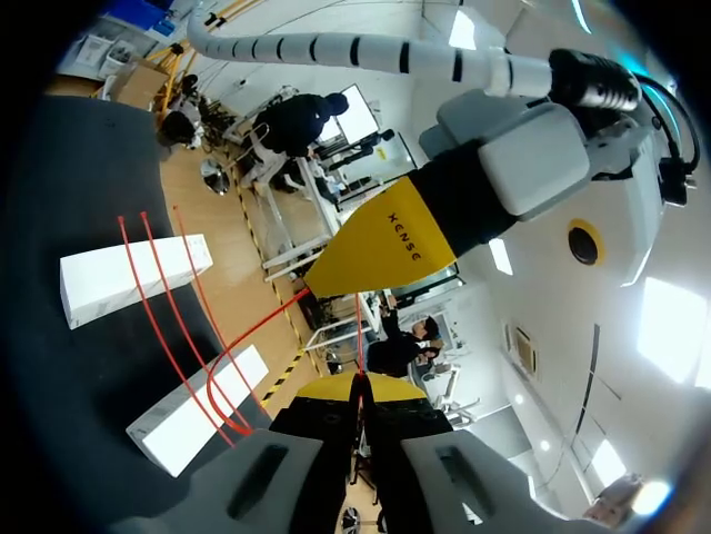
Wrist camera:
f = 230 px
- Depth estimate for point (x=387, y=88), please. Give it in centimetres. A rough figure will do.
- About 309 centimetres from the camera.
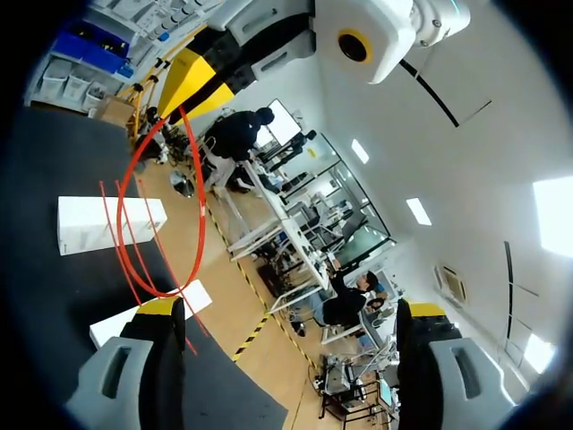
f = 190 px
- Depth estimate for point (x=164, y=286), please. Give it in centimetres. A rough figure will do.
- About 38 centimetres from the camera.
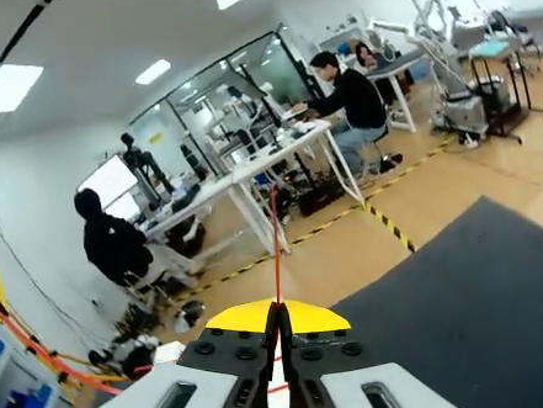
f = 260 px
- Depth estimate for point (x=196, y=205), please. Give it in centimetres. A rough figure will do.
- About 186 centimetres from the camera.
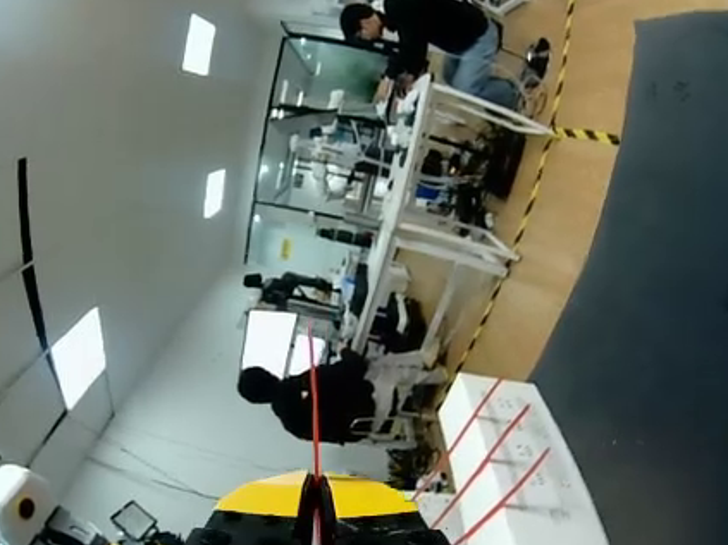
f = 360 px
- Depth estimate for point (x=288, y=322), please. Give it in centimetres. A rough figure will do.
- About 251 centimetres from the camera.
